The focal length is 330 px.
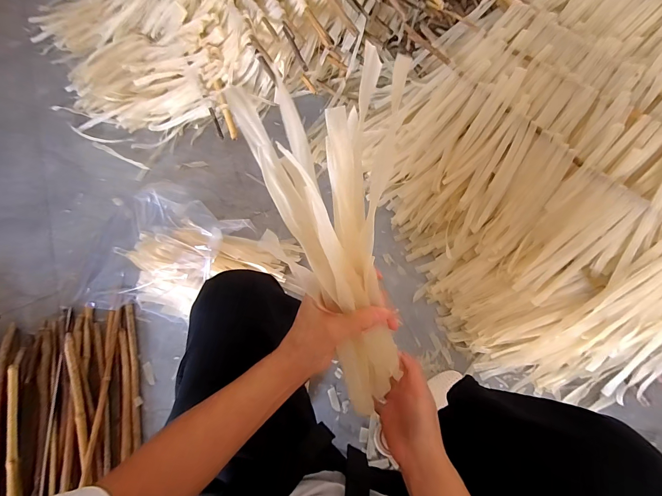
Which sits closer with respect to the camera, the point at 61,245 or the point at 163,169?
the point at 61,245

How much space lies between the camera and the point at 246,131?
0.862 feet

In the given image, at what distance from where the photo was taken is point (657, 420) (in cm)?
70.6

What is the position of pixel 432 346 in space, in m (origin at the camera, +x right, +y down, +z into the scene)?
(0.245, 0.238, 0.801)

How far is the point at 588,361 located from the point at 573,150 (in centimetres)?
46.7

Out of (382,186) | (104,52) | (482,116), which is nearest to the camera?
(482,116)

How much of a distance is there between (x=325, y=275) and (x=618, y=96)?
0.844 metres

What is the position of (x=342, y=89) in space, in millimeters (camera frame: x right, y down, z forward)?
(40, -528, 1106)

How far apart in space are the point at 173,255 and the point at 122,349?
28.3 centimetres

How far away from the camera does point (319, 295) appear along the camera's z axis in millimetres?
323

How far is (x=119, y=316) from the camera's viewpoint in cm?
81.9

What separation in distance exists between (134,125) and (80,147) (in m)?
0.171

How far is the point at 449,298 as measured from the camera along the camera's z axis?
32.45 inches

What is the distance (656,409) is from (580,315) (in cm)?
25.2

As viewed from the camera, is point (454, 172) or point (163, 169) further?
point (163, 169)

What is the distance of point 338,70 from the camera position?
1144 millimetres

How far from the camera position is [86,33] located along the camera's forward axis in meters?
1.231

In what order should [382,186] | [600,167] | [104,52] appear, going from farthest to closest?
[104,52], [382,186], [600,167]

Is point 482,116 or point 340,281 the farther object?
point 482,116

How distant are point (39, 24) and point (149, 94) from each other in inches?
21.18

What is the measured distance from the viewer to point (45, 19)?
119.3 centimetres

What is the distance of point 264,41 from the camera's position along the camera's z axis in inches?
36.14

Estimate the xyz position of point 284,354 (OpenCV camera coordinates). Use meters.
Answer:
(-0.045, 0.103, 0.320)
